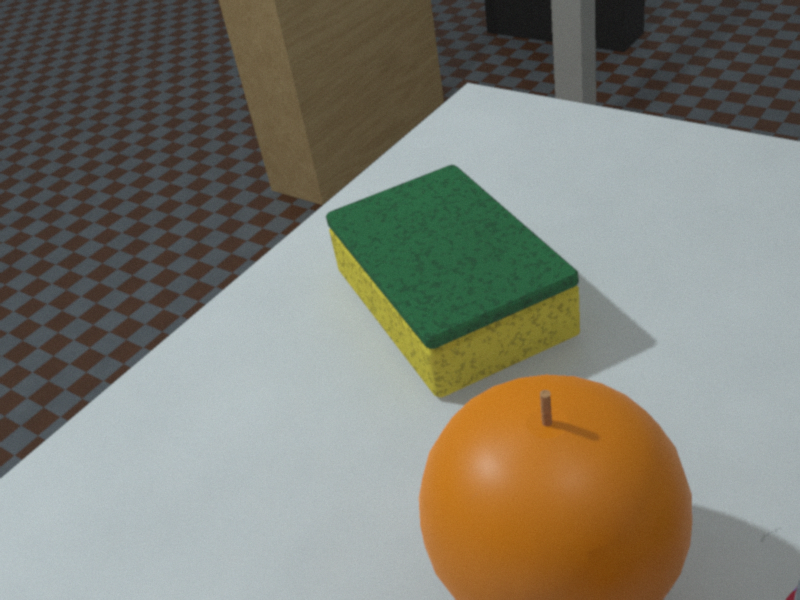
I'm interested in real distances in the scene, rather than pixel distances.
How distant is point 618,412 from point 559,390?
0.02 metres

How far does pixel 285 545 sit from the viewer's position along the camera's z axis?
0.29 m

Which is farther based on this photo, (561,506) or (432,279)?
(432,279)

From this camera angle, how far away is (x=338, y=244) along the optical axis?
0.37 m

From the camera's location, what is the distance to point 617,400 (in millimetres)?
232

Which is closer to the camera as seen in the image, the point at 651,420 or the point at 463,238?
the point at 651,420

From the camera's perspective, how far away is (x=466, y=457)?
0.23 m

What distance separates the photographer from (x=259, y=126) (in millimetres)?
2063

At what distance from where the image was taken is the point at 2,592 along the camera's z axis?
0.29 metres

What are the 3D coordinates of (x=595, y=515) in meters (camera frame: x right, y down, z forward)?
(0.045, 0.049, 0.209)

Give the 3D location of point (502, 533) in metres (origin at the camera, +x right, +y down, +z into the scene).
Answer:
(0.024, 0.054, 0.213)

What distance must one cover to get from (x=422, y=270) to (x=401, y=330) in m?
0.02

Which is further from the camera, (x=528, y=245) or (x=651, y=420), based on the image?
(x=528, y=245)

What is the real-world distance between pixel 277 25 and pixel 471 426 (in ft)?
5.66

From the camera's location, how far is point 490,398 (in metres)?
0.24

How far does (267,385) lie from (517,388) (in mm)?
135

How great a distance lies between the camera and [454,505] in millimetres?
222
